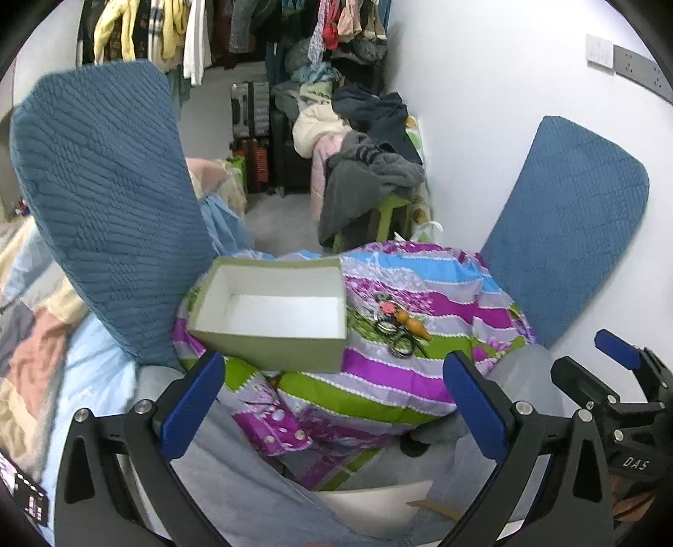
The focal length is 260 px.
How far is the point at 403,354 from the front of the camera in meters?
0.441

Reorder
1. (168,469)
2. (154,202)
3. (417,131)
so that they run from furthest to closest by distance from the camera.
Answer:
(417,131), (154,202), (168,469)

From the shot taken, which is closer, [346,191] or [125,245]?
[125,245]

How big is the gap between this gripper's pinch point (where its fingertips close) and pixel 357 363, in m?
0.326

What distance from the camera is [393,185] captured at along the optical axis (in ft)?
2.826

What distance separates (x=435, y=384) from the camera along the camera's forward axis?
409 millimetres

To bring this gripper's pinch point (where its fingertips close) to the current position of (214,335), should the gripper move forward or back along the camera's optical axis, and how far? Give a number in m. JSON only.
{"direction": "forward", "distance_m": 0.212}

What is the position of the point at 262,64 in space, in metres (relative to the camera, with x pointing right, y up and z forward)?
(-0.571, 1.711, 1.491)

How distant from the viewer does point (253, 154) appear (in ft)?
5.157

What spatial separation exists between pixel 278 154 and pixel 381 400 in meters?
1.599

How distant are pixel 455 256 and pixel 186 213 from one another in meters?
0.687

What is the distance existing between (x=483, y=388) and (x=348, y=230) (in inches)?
42.66

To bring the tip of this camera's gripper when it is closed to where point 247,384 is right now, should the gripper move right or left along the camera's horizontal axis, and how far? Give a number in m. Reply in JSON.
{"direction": "left", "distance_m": 0.127}

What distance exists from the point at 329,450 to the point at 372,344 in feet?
1.079

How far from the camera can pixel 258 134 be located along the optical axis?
1.484 meters

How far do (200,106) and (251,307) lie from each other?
2113mm

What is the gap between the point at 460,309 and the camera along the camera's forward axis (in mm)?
545

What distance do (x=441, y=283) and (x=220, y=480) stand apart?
600mm

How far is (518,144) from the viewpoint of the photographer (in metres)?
0.504

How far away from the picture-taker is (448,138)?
84.9cm

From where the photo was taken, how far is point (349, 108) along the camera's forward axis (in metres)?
1.065

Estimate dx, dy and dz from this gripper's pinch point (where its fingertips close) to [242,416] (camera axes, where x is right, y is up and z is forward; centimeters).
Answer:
(-13.4, -17.0, 19.4)

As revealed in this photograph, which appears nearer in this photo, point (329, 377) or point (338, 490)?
point (329, 377)

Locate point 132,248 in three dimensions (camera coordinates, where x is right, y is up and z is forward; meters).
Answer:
(-0.272, 0.040, 0.271)

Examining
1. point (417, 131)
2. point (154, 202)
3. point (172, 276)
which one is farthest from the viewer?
point (417, 131)

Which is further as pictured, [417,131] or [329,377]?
[417,131]

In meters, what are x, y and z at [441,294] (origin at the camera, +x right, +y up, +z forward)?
(0.248, -0.039, 0.563)
